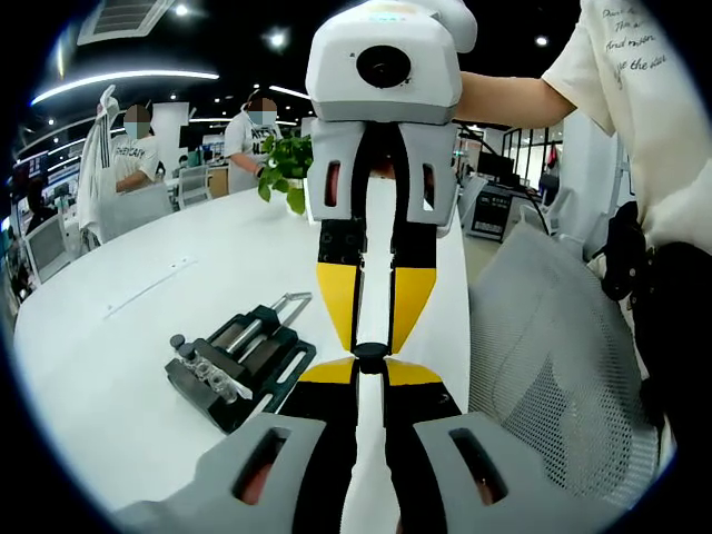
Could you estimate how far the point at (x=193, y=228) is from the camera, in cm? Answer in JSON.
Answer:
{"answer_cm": 63.8}
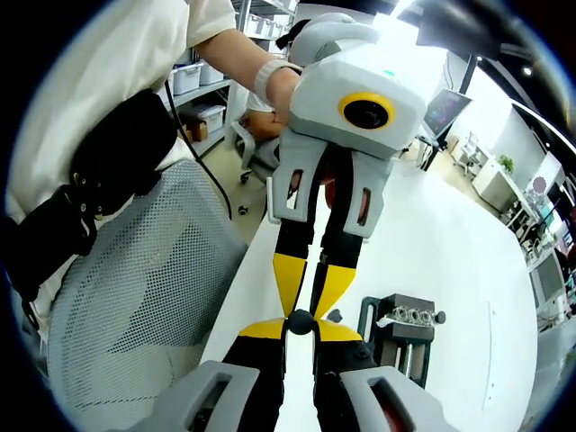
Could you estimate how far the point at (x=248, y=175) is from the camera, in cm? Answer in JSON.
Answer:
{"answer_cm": 146.9}
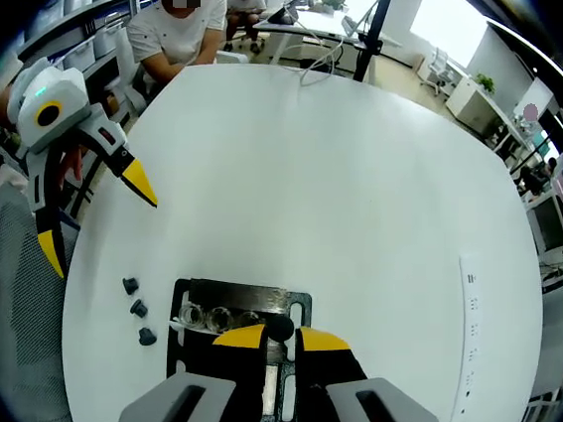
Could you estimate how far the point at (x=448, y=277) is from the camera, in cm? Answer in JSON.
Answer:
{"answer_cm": 21.8}
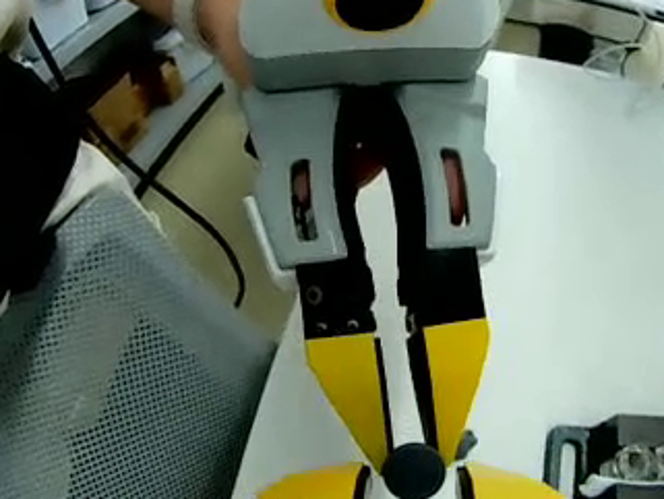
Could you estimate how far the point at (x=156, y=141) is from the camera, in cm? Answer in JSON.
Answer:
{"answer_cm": 155.8}
